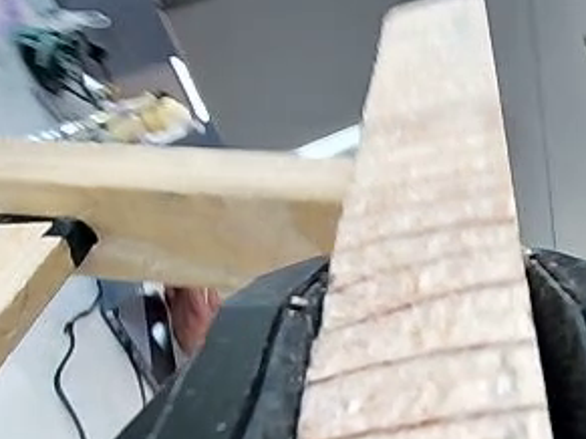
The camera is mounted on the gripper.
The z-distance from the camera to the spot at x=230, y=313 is 74 millimetres.
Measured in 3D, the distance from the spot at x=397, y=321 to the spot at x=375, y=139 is 42 millimetres.
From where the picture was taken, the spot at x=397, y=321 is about 72 millimetres away.
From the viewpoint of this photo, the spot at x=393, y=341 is 70 millimetres away.
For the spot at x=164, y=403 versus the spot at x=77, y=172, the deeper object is the spot at x=77, y=172.
